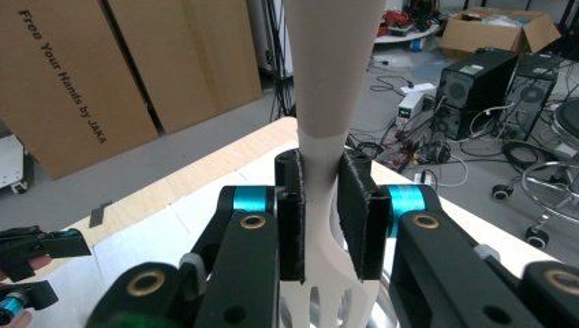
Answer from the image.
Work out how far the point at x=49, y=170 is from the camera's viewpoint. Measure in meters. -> Looks like 1.678 meters.
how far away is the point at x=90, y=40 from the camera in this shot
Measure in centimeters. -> 150.6 centimeters or so.
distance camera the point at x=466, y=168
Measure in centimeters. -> About 142.2 centimeters from the camera.
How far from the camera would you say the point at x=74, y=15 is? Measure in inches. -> It's roughly 56.1 inches from the lens.
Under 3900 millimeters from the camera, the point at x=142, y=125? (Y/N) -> Y.
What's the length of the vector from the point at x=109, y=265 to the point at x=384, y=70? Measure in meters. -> 2.420 meters
